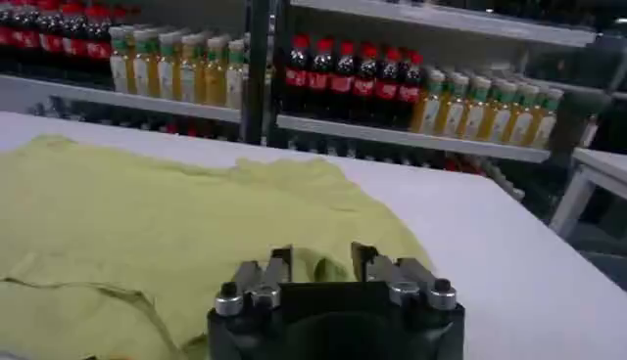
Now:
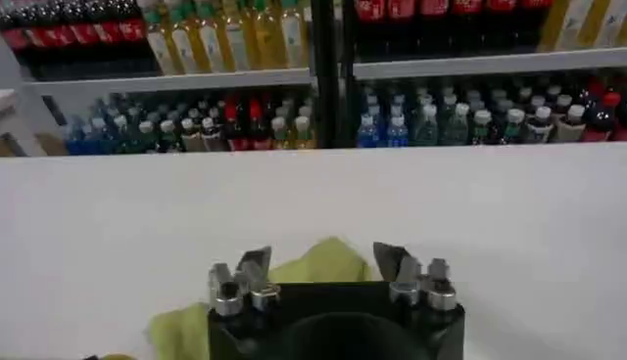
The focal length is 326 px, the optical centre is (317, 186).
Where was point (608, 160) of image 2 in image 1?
[394, 172]
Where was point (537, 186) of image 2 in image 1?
[349, 176]
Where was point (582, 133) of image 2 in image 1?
hidden
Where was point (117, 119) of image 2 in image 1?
hidden
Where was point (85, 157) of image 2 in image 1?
[42, 118]
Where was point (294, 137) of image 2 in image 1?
hidden
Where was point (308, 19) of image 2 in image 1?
[245, 75]
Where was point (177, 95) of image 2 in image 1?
[124, 112]
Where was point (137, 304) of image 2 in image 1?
[76, 186]
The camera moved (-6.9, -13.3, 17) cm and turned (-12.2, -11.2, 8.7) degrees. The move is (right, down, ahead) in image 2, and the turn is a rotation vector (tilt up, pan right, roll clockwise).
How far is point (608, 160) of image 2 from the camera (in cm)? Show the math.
Match in image 1: (394, 172)
Lens distortion: small
With the camera's turn undone = (394, 172) rotated by (12.2, 11.2, -8.7) degrees = (461, 79)
Disparity in x = 461 − 608 = -147 px
Pixels from centre = 461 − 317 = 144 px
Depth = (focal length × move right − pixels from centre × move ahead) / disparity = (326 × (-6.9) − 144 × 17) / (-147) = (-2249.4 − 2448) / (-147) = -4697.4 / (-147) = 32.0 cm
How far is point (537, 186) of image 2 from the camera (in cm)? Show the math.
Match in image 1: (349, 176)
Lens distortion: small
With the camera's turn undone = (349, 176) rotated by (12.2, 11.2, -8.7) degrees = (410, 93)
Disparity in x = 410 − 537 = -127 px
Pixels from centre = 410 − 317 = 93 px
Depth = (focal length × move right − pixels from centre × move ahead) / disparity = (326 × (-6.9) − 93 × 17) / (-127) = (-2249.4 − 1581) / (-127) = -3830.4 / (-127) = 30.2 cm
